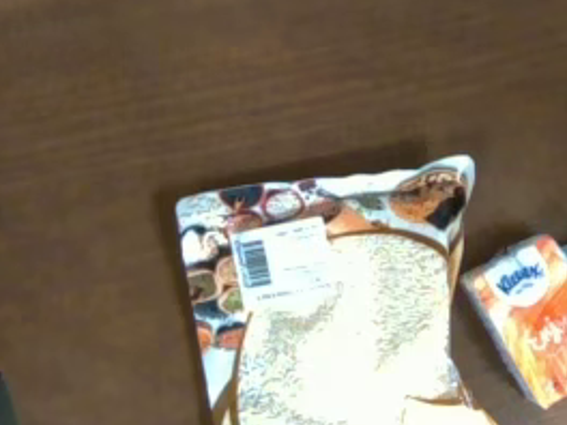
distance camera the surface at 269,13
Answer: about 38.8 cm
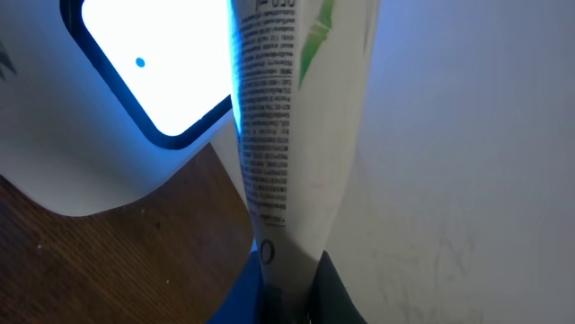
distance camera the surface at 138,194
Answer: about 13.1 cm
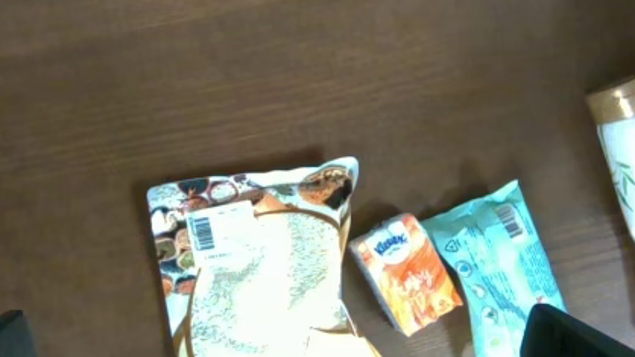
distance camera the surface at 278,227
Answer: about 35.3 cm
